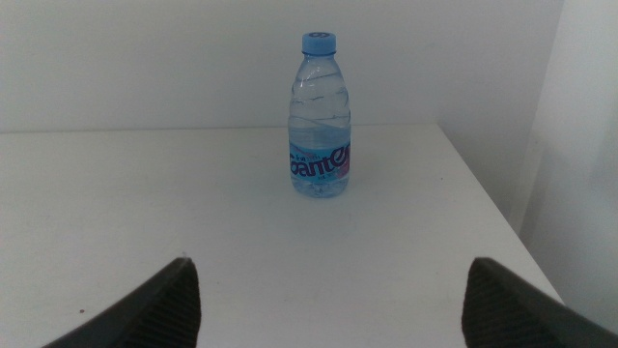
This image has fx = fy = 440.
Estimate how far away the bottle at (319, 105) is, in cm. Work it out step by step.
Actual span ≈ 16.4 cm
Edges: (319, 32), (319, 196)
Apparent span = 196 − 32 = 164 px
Depth = focal length × actual span ÷ apparent span = 440 × 16.4 ÷ 164 = 44.0 cm
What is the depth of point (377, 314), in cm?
32.8
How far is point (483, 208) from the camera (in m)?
0.45
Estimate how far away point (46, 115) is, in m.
0.62
